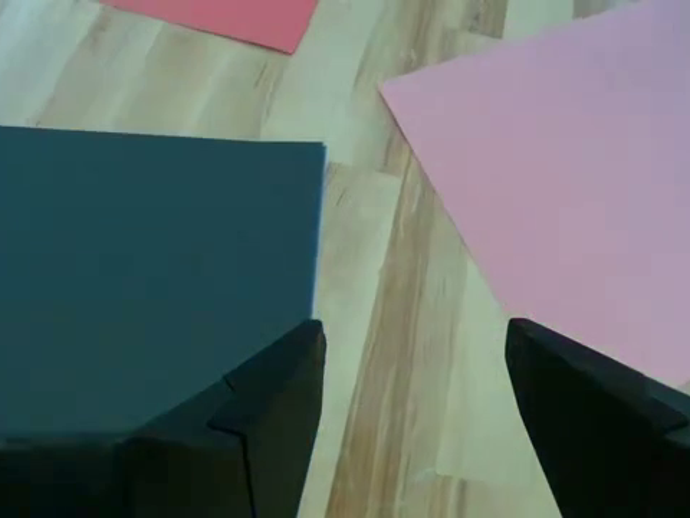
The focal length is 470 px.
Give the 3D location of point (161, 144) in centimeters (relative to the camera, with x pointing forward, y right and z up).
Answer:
(27.8, -10.6, 6.6)

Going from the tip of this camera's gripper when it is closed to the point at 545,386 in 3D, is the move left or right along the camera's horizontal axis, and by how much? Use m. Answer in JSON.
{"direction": "right", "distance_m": 0.020}

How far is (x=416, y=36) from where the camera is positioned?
1.019 ft

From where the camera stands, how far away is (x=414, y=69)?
0.982 ft

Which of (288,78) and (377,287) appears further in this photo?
(288,78)

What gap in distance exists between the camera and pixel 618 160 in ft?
0.889

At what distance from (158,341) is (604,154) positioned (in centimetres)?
27.3

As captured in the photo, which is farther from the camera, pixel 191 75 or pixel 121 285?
pixel 191 75

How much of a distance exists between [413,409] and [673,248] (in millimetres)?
174

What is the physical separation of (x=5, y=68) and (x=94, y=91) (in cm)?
5.8

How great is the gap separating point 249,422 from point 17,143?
0.291m

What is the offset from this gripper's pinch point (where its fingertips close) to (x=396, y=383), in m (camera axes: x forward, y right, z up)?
(0.116, 0.007, -0.040)

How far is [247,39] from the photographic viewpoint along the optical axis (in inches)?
12.15

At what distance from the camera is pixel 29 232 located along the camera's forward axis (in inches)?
10.07

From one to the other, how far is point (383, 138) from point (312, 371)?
212mm

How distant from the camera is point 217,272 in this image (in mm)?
246

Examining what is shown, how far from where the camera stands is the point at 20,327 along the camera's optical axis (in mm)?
236

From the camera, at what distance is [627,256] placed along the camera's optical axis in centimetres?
24.7

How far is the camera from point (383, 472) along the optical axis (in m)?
0.209

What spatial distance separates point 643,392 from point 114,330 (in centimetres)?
23.1

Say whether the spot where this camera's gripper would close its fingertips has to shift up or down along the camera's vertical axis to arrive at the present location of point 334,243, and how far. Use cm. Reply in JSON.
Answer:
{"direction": "up", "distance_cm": 2.8}

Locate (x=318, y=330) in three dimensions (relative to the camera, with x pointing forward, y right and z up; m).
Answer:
(0.099, -0.005, -0.015)

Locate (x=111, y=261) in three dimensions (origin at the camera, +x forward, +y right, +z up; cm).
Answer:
(24.9, -12.0, -0.1)

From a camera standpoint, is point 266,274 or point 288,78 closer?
point 266,274

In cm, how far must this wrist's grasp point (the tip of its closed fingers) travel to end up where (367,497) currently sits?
12.9
